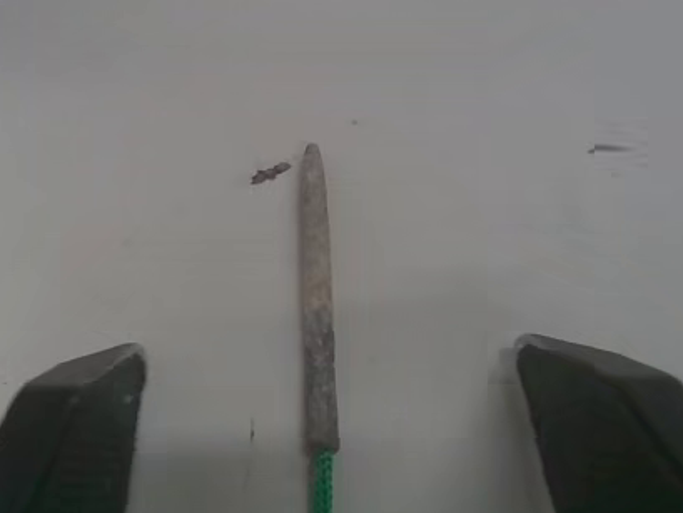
Depth to pixel [571, 198], please. (Unit: millimetres)
Answer:
about 121 mm
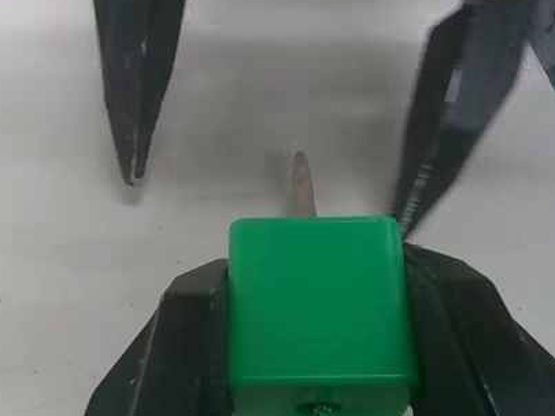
Depth to the dark green block at pixel [319, 320], please. (Unit: millimetres)
Answer:
about 80 mm
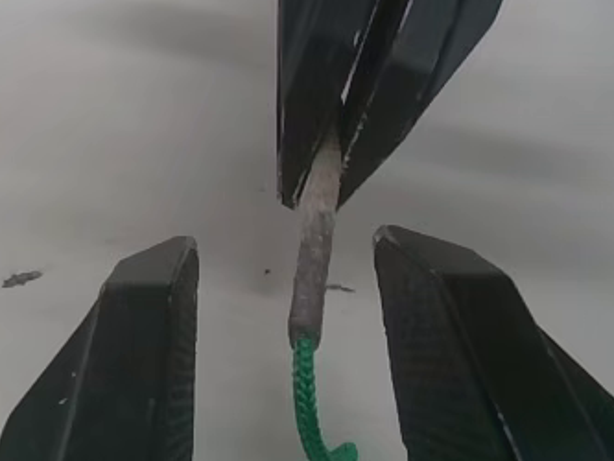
Depth to pixel [295, 142], please. (Unit: millimetres)
Answer:
about 107 mm
